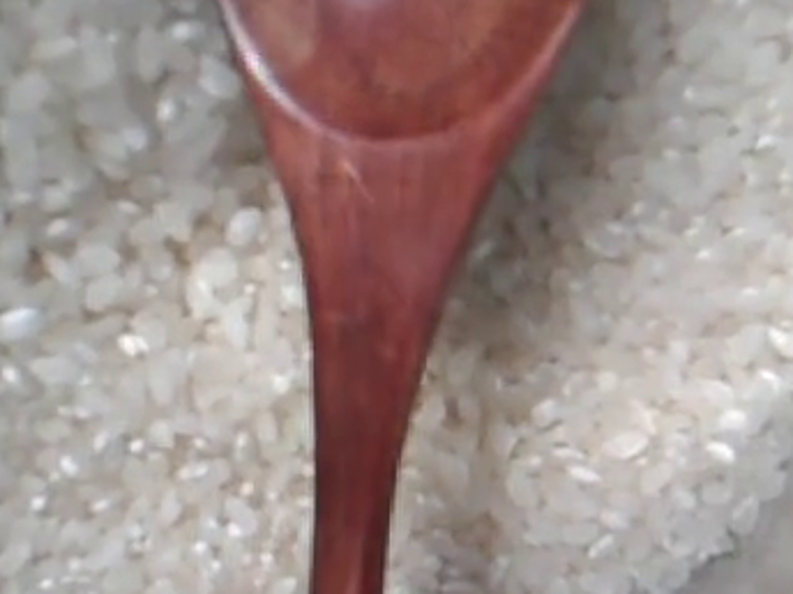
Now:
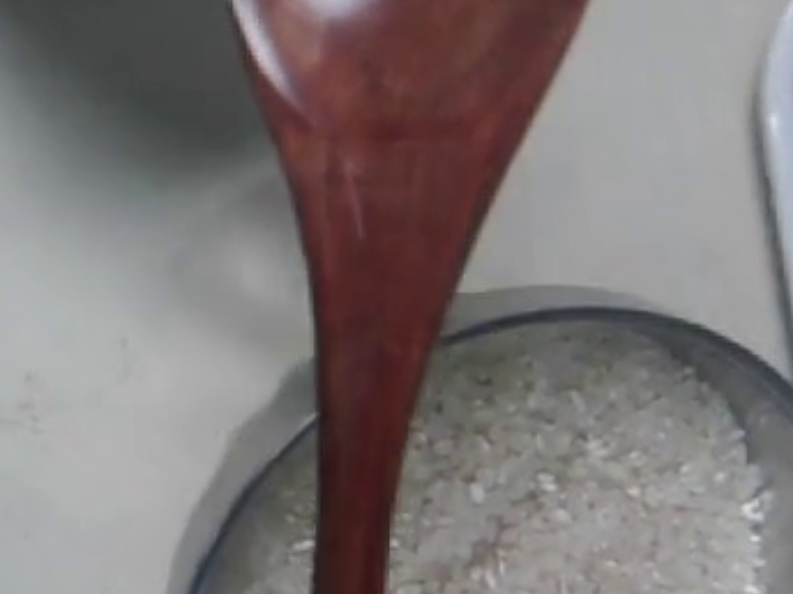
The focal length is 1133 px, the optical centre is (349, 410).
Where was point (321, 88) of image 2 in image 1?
moved
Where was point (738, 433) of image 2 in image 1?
out of view
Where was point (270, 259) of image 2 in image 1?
out of view
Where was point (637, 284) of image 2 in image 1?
out of view
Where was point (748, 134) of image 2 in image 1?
out of view
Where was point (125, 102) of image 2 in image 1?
out of view
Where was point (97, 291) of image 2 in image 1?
out of view
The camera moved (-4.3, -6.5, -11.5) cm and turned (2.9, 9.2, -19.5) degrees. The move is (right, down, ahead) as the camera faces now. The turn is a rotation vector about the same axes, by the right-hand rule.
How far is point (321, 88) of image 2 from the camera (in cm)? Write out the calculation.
In image 1: it moved, so can't triangulate
Estimated depth ≈ 9.6 cm
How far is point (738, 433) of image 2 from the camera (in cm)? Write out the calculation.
In image 1: out of view, so can't triangulate
Estimated depth ≈ 23.8 cm
